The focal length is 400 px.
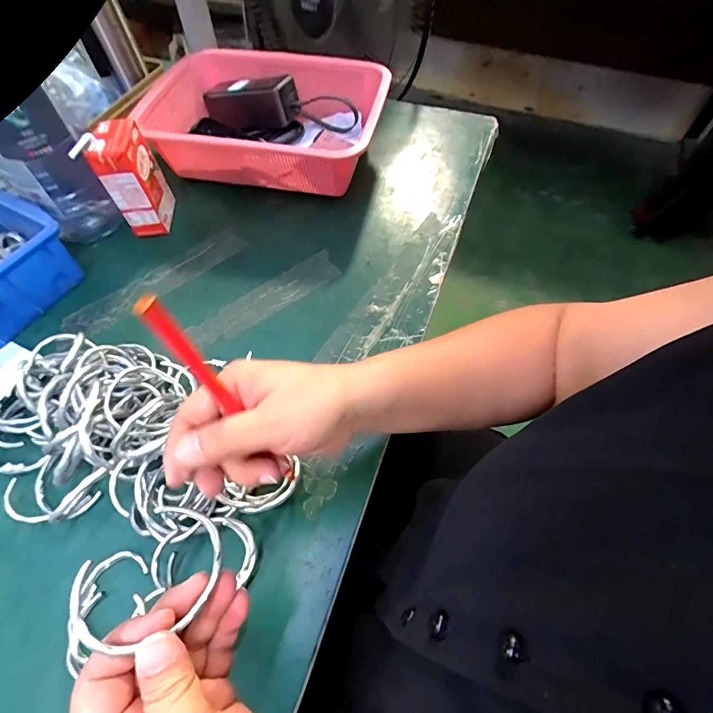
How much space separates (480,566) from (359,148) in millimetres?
420

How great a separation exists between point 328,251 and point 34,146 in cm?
33.3

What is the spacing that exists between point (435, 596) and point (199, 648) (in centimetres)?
12.6

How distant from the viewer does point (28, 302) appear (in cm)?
41.1

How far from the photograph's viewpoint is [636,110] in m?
1.584

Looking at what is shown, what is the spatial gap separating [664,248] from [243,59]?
1639 mm

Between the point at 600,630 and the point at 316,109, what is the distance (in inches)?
25.57

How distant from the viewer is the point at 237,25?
140.2 centimetres

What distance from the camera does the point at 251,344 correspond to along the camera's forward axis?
1.329 ft

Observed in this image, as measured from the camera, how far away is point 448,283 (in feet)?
4.159

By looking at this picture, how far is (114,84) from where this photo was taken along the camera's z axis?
1.869 feet

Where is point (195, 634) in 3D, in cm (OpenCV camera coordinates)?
(-8.3, 14.3, 20.4)

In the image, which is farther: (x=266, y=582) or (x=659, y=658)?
(x=266, y=582)

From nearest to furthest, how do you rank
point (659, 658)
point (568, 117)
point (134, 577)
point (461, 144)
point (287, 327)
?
point (659, 658)
point (134, 577)
point (287, 327)
point (461, 144)
point (568, 117)

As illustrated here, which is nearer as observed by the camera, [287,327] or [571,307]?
[571,307]

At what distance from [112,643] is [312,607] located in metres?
0.149

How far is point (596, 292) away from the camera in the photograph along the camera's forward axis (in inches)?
59.87

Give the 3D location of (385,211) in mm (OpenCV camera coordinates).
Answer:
(35, -177, 485)

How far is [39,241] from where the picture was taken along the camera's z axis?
400 millimetres

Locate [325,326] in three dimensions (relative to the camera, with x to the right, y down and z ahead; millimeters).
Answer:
(-33, -32, 419)

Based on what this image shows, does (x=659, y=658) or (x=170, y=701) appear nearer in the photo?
(x=659, y=658)

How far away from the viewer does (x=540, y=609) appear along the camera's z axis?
161mm

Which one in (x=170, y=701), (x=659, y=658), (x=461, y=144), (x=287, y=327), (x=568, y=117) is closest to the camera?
(x=659, y=658)
